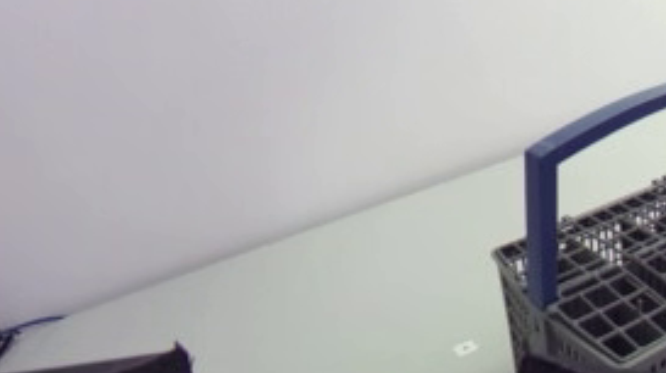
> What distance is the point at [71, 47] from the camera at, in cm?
~67.1 cm.
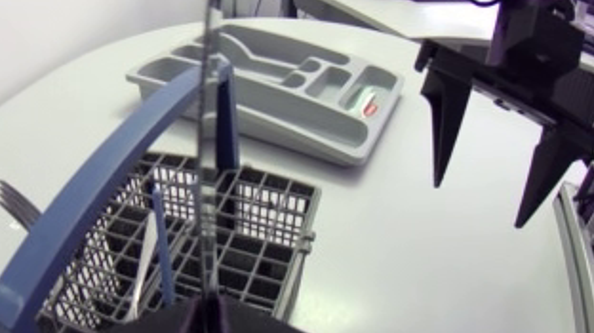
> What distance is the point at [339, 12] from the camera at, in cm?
~128.5 cm.
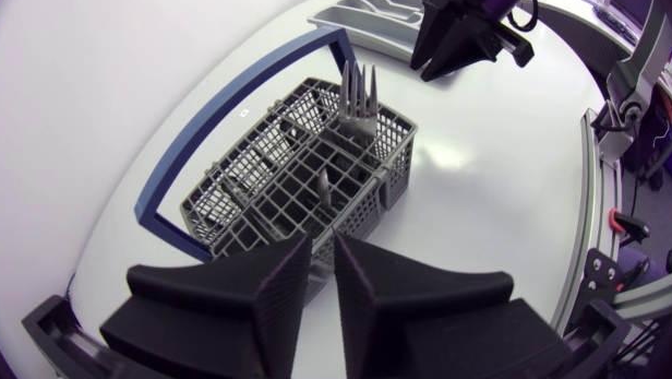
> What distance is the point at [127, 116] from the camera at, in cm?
~43.7 cm.
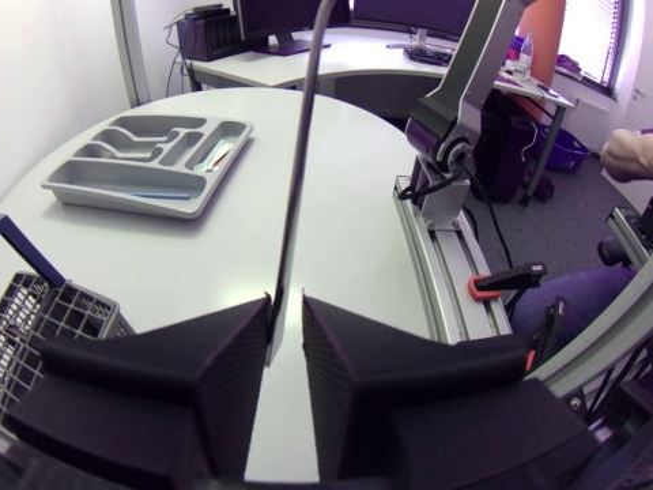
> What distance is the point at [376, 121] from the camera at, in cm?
~67.8 cm.
